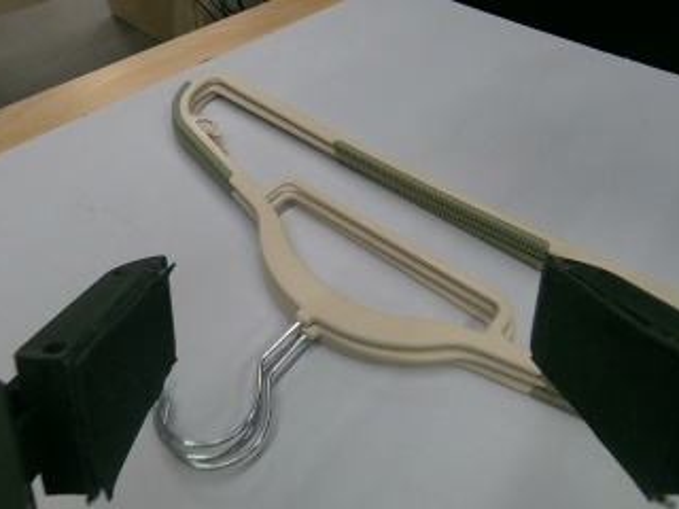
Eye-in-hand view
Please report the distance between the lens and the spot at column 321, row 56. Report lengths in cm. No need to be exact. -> 42 cm.
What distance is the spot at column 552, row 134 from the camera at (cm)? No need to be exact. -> 35 cm.
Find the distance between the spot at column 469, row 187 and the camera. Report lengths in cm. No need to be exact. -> 31 cm.
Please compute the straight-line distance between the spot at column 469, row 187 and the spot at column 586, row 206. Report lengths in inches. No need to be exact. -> 3 in.
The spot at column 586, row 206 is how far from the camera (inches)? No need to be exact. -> 12 in.
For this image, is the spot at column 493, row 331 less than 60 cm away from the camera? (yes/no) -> Yes.
